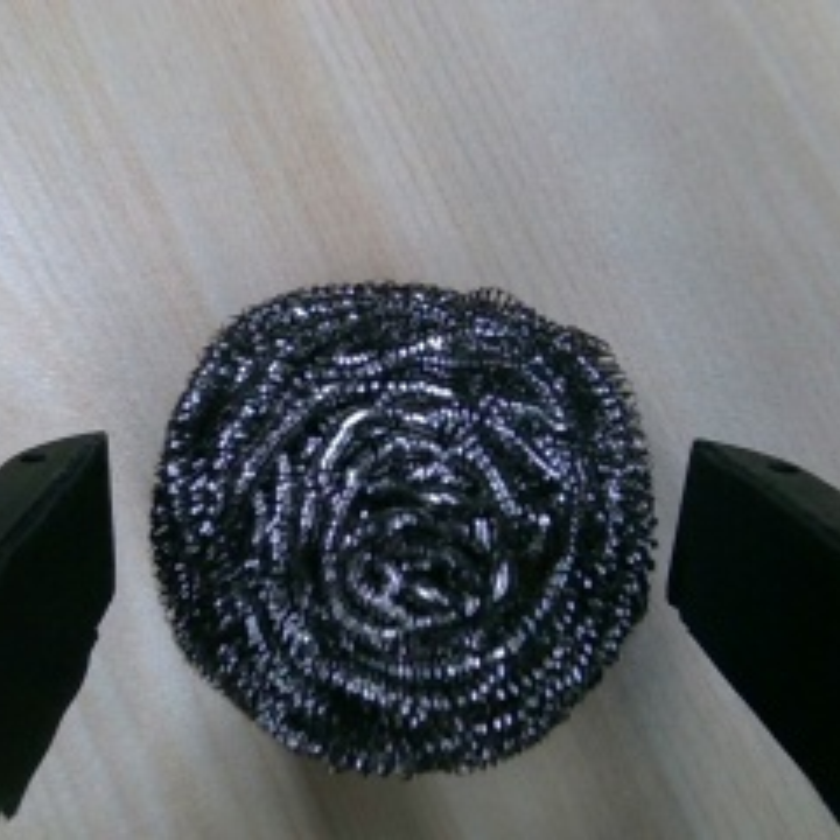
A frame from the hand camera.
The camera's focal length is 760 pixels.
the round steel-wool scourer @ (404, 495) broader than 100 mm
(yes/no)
No

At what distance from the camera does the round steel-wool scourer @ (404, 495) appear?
About 8 cm

